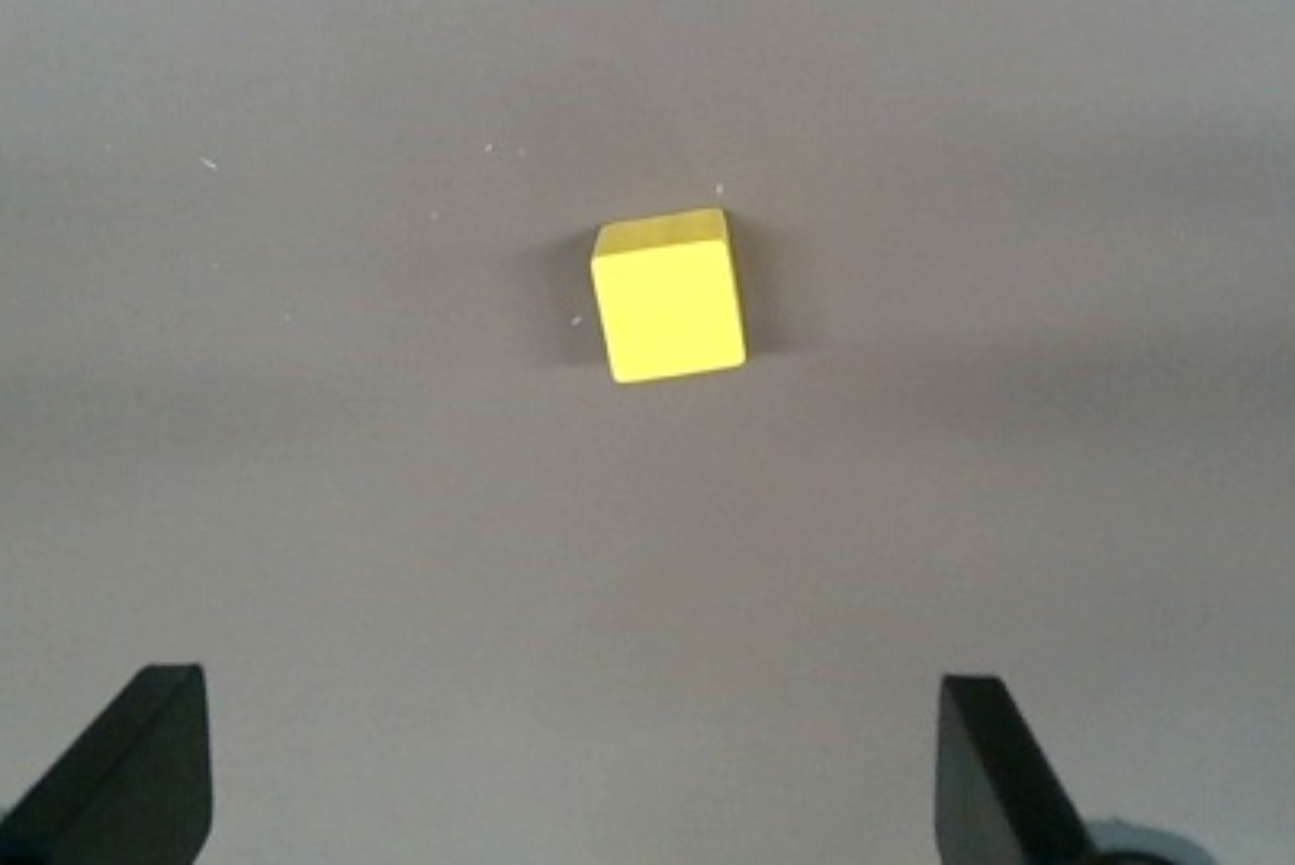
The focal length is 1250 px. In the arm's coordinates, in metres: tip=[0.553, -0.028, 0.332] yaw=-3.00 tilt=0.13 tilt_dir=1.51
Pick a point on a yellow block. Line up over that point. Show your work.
Yellow block: pixel (663, 265)
Where the gripper would land: (652, 195)
Gap right in the image ≈ 0.005 m
Gap up in the image ≈ -0.014 m
Image right, in the arm's axes = (cos(yaw), sin(yaw)) = (cos(-3.00), sin(-3.00)) = (-0.990, -0.141)
Image up, in the arm's axes = (-sin(yaw), cos(yaw)) = (0.141, -0.990)
Move = gap right * image right + gap up * image up = 0.005 * (-0.990, -0.141) + (-0.014) * (0.141, -0.990) = (-0.007, 0.013) m
Target = tip + move = (0.553, -0.028) + (-0.007, 0.013) = (0.546, -0.015) m
Distance to move = sqrt((-0.007)^2 + 0.013^2) = 0.015 m
Lined up to begin with (within 0.02 m)? 0.015 < 0.02, so yes
